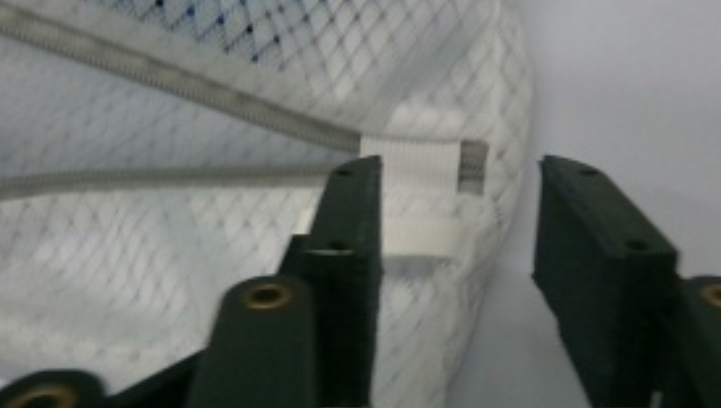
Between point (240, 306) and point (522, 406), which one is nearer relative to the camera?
point (240, 306)

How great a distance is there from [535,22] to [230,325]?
138 mm

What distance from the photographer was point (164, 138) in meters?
0.16

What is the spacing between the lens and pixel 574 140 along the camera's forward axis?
0.466 ft

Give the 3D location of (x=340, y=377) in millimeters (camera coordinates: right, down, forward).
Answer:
(-2, 23, 78)

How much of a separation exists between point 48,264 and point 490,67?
0.12 metres

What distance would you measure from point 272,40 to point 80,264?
0.07 metres

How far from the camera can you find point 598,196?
0.278 feet

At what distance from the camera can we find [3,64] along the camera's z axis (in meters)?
0.18

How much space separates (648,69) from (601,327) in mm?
104

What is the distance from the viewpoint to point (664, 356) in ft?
0.23

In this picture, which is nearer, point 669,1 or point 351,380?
point 351,380

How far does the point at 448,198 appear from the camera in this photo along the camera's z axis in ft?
0.43

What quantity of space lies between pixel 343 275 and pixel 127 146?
0.11m

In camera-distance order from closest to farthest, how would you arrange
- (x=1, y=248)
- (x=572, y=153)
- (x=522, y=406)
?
(x=522, y=406)
(x=572, y=153)
(x=1, y=248)

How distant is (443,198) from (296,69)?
50mm

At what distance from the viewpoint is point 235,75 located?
5.89 inches

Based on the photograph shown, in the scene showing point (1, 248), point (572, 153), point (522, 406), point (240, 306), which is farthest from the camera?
point (1, 248)

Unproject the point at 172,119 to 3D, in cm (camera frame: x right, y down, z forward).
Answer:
(-5.2, -2.4, 16.3)

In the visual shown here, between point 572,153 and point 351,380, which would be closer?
point 351,380

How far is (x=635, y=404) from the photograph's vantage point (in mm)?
76

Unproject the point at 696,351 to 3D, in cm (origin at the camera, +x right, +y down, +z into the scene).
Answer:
(3.7, 1.6, 6.1)

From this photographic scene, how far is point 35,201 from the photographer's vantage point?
15.9 centimetres
